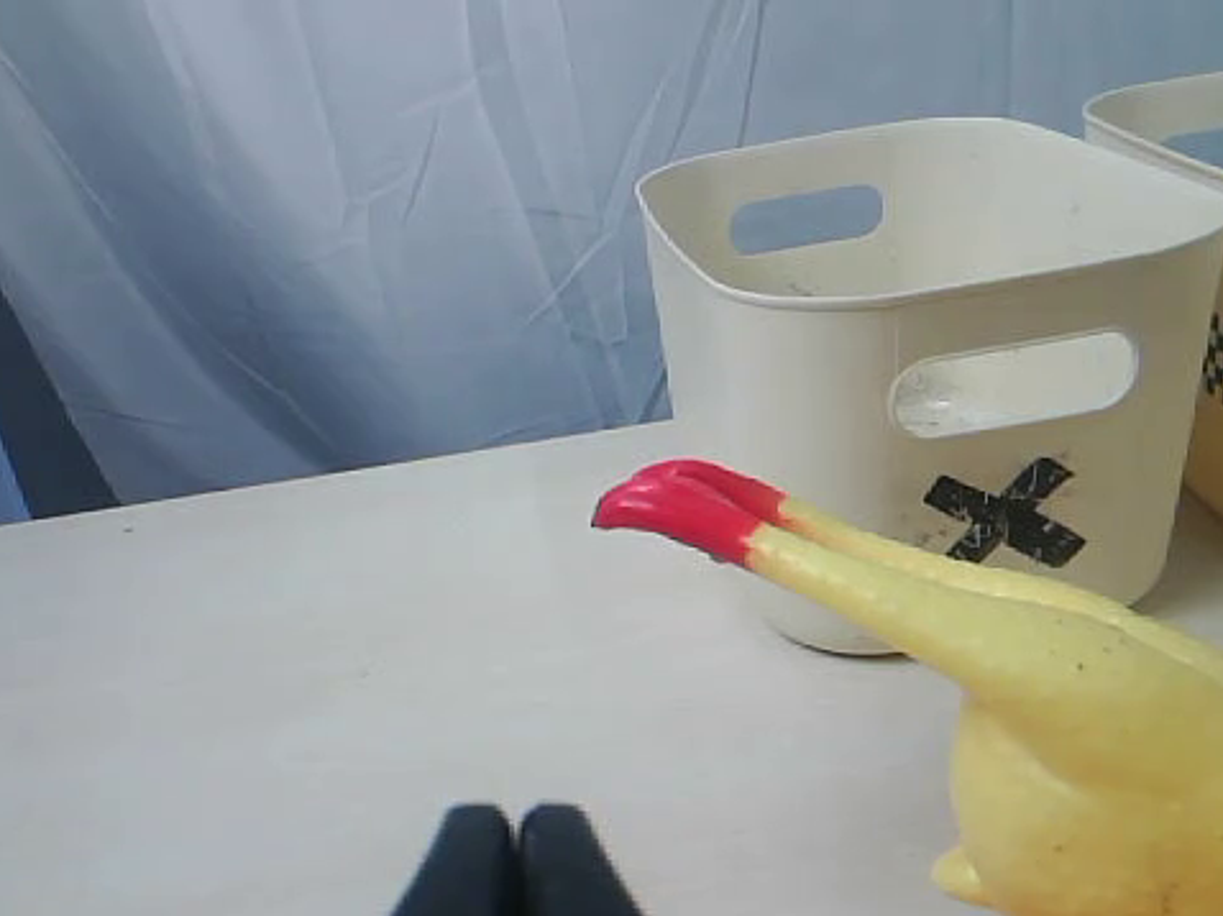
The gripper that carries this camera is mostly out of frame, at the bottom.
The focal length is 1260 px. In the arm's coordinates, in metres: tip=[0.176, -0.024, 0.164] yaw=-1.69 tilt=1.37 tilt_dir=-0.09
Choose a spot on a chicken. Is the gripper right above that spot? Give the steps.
Chicken: at (1137, 768)
Going straight down, the gripper lands: below the image
Offset right in the image ~ 0.119 m
Offset up in the image ~ 0.117 m
Image right, in the arm's axes = (cos(yaw), sin(yaw)) = (cos(-1.69), sin(-1.69)) = (-0.119, -0.993)
Image up, in the arm's axes = (-sin(yaw), cos(yaw)) = (0.993, -0.119)
Move = offset right * image right + offset up * image up = 0.119 * (-0.119, -0.993) + 0.117 * (0.993, -0.119) = (0.102, -0.132) m
Target = tip + move = (0.176, -0.024) + (0.102, -0.132) = (0.278, -0.156) m
Length of the move = sqrt(0.102**2 + (-0.132)**2) = 0.167 m
Lined up (within 0.02 m)? 0.167 >= 0.02, so no
